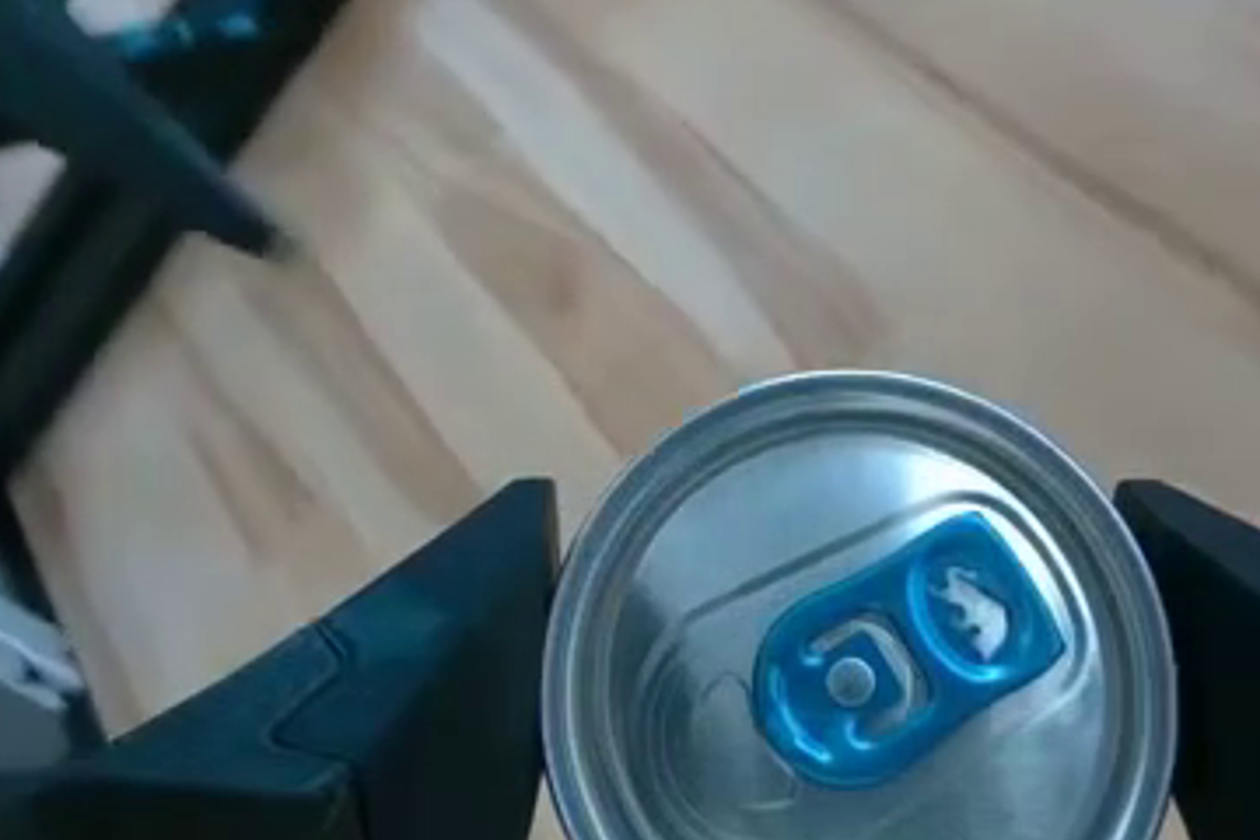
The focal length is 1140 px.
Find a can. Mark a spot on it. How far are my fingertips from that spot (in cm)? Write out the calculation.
Where the fingertips would meet: at (869, 549), depth ~ 10.9 cm
Can: at (862, 719), depth ~ 9.0 cm
Forward = object depth - fingertip depth = 9.0 - 10.9 = -1.9 cm
Right of the fingertips ~ -0.2 cm
Down from the fingertips ~ 1.0 cm
Distance = sqrt(forward**2 + right**2 + down**2) = sqrt((-1.9)**2 + (-0.2)**2 + 1.0**2) = 2.2 cm
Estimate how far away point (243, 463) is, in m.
0.43
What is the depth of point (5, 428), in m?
0.49
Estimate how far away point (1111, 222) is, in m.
0.28
